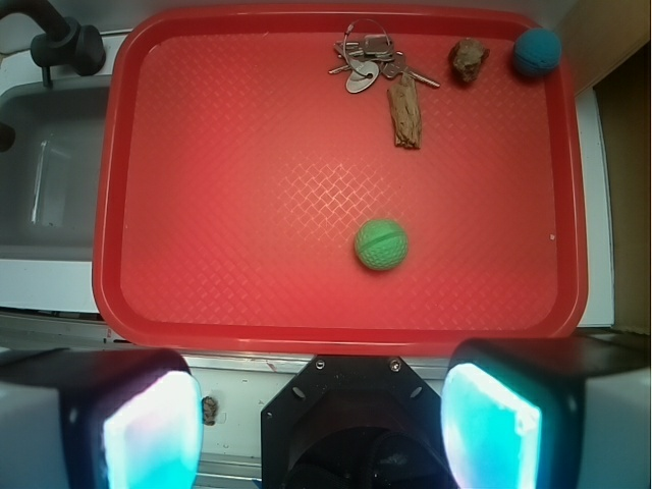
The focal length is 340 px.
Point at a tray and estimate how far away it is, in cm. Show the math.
Position in the image: (225, 204)
Opposite edges: (100, 179), (581, 179)
Size in pixels = 581 − 100 = 481 px
True size ≈ 42.2 cm
Depth = focal length × true size / size in pixels = 340 × 42.2 / 481 = 29.8 cm
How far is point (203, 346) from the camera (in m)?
0.276
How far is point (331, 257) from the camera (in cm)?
28.9
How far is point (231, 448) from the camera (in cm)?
28.1
